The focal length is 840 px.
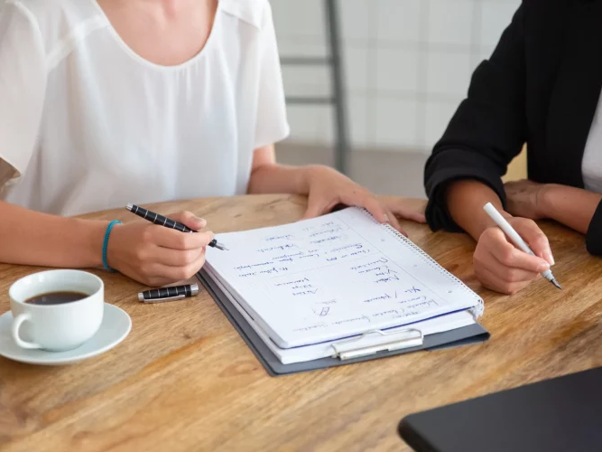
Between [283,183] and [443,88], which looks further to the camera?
[443,88]

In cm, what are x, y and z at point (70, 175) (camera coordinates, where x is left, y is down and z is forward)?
(43, -9, 156)

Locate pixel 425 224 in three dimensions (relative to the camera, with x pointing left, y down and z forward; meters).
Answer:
(-0.21, 0.00, 1.40)

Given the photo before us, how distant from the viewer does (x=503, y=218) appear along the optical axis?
3.79 ft

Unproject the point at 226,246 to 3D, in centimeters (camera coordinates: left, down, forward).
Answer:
(11, 3, 125)

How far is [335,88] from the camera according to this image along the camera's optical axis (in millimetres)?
3332

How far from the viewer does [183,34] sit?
1565mm

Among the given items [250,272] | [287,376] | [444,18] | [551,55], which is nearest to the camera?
[287,376]

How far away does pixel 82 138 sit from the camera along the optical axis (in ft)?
5.04

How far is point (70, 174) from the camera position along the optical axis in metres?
1.56

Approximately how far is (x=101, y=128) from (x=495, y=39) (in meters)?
2.60

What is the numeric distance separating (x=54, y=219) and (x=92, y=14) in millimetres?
411

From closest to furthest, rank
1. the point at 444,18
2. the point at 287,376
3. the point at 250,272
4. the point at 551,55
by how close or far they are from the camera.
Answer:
1. the point at 287,376
2. the point at 250,272
3. the point at 551,55
4. the point at 444,18

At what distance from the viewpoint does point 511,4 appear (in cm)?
362

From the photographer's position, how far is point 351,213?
1380 millimetres

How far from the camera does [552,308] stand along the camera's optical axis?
3.58ft

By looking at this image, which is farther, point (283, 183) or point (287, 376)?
point (283, 183)

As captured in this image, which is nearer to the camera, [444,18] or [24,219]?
[24,219]

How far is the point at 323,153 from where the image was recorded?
13.4ft

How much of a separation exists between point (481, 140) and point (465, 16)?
2364mm

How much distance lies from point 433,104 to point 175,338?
307 centimetres

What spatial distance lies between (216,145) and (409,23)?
236 centimetres

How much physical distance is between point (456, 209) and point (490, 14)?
2555 millimetres
